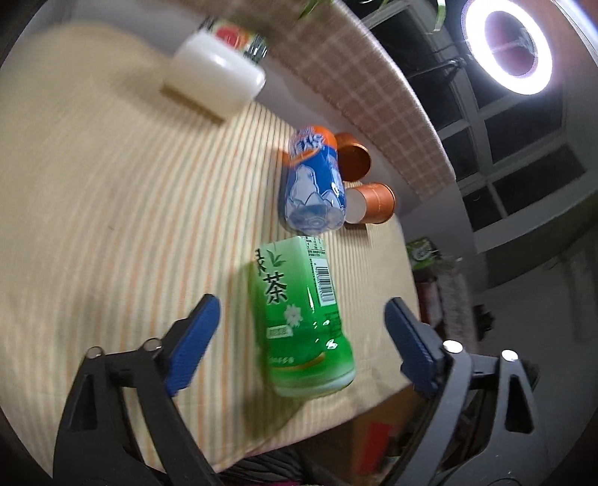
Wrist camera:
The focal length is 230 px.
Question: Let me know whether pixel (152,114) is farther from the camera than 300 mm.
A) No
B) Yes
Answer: A) No

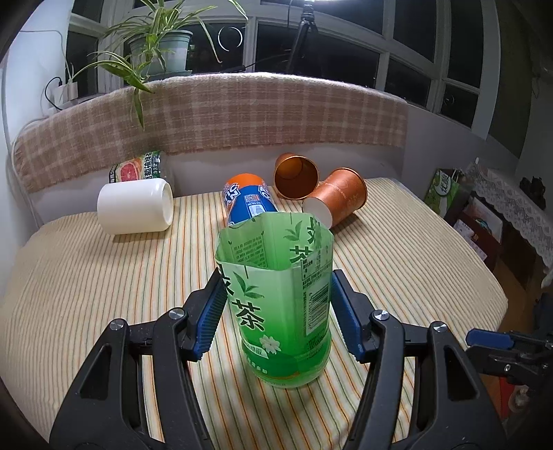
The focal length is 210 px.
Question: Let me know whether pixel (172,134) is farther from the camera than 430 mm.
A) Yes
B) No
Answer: B) No

